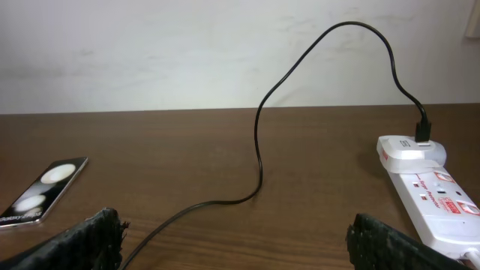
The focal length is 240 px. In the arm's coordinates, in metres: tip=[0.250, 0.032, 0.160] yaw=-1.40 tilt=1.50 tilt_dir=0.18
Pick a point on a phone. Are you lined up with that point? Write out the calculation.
Phone: pixel (27, 211)
Going straight down, the gripper lands: below the picture
Offset right in the picture: about -0.344 m
Offset up in the picture: about 0.199 m
Picture right, in the arm's axes = (cos(yaw), sin(yaw)) = (cos(-1.40), sin(-1.40)) = (0.170, -0.985)
Picture up, in the arm's axes = (-sin(yaw), cos(yaw)) = (0.985, 0.170)
Move = offset right * picture right + offset up * picture up = -0.344 * (0.170, -0.985) + 0.199 * (0.985, 0.170) = (0.138, 0.373) m
Target = tip + move = (0.250, 0.032) + (0.138, 0.373) = (0.388, 0.405) m
Length of the move = sqrt(0.138^2 + 0.373^2) = 0.398 m
Lined up (within 0.02 m)? 0.398 >= 0.02, so no
